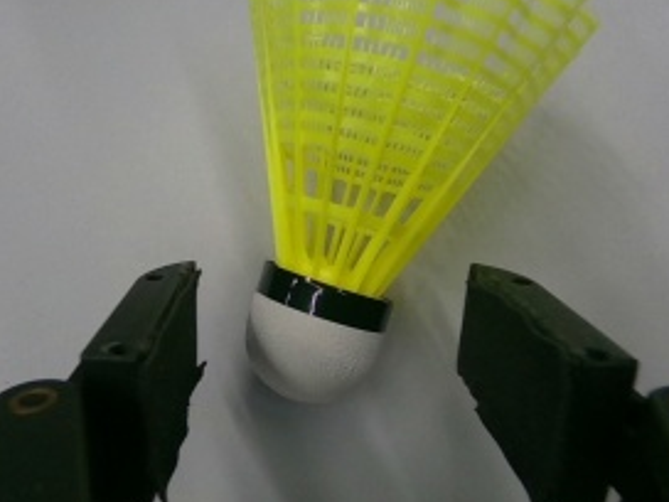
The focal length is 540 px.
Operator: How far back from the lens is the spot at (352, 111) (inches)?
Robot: Approximately 3.5 in.
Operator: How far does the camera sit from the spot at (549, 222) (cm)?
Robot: 12.6 cm or so.
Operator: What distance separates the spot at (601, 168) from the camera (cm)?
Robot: Depth: 13.0 cm.
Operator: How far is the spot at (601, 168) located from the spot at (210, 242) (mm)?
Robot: Around 93 mm, point to point.
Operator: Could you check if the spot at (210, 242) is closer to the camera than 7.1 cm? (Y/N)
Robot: N
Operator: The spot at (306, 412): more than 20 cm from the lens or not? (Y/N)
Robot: N
